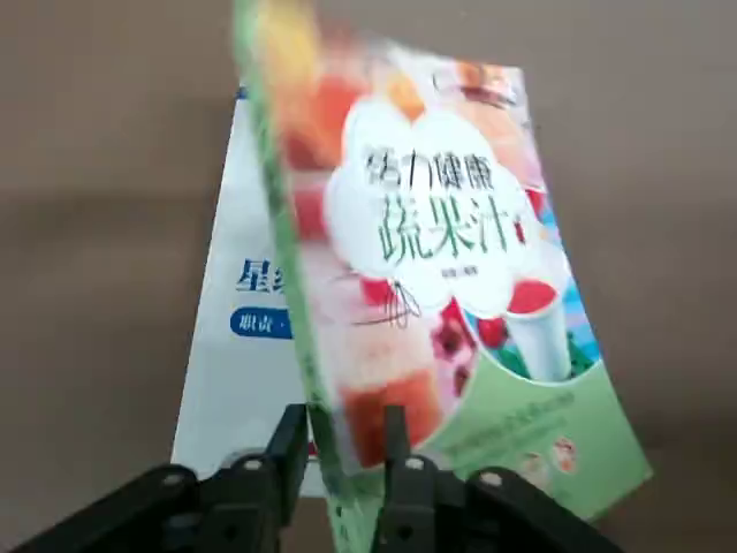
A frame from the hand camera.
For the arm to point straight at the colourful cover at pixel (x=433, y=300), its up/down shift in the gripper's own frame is 38 millimeters up.
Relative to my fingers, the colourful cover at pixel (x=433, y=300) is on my right.
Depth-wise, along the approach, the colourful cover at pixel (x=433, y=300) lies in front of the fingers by 43 millimeters.
